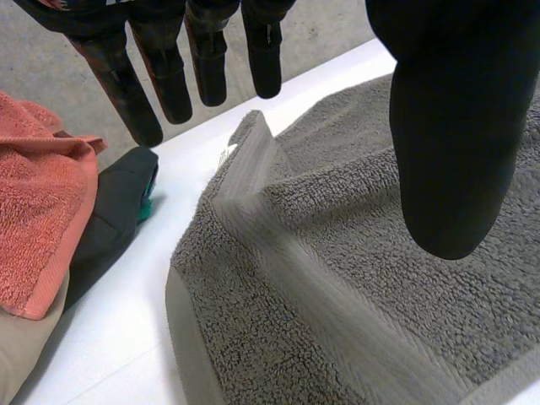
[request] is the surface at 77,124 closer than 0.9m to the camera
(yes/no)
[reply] yes
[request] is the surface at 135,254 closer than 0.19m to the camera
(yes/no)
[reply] no
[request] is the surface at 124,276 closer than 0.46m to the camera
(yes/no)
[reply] yes
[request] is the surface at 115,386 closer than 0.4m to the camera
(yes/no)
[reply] yes
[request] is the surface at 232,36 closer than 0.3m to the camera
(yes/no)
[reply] no
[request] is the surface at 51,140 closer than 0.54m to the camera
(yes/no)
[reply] yes
